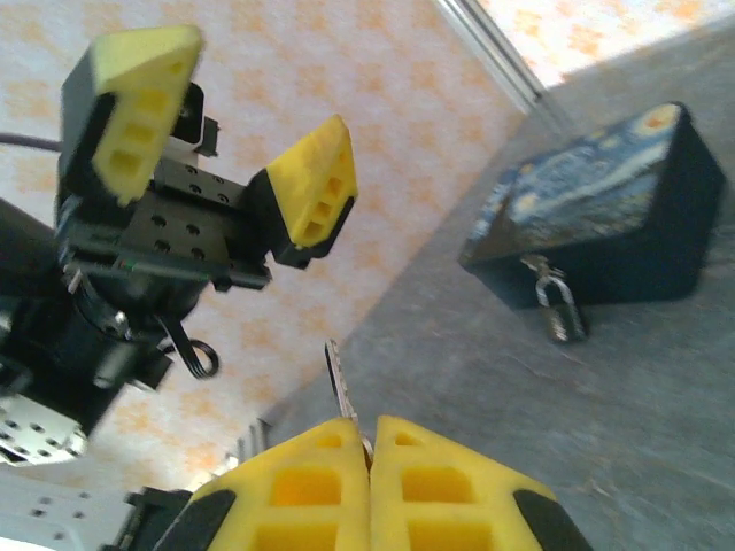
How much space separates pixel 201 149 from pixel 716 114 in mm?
429

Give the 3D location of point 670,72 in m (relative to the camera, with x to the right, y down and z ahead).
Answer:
(0.326, -0.218, 0.486)

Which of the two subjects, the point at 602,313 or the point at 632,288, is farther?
the point at 602,313

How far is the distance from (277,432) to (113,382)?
0.423 metres

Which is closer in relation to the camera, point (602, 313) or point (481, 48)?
point (602, 313)

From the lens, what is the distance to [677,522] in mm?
224

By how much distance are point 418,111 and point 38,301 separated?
24.97 inches

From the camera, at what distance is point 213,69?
635 millimetres

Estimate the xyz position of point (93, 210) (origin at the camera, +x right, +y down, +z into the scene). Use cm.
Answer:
(-10.1, -2.2, 16.2)

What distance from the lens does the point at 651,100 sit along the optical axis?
0.480 m

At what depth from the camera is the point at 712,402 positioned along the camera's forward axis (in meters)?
0.247

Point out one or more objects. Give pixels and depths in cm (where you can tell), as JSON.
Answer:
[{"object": "blue starry-night tin", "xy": [597, 218], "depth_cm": 30.1}, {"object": "padlock", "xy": [557, 304], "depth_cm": 34.7}, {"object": "key", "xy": [337, 373]}]

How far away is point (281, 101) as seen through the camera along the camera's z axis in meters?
0.672

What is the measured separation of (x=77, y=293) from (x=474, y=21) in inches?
28.40

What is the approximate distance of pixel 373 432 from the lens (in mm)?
83

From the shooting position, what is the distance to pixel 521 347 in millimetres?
387

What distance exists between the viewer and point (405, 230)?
2.517 ft

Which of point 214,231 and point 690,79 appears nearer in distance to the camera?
point 214,231
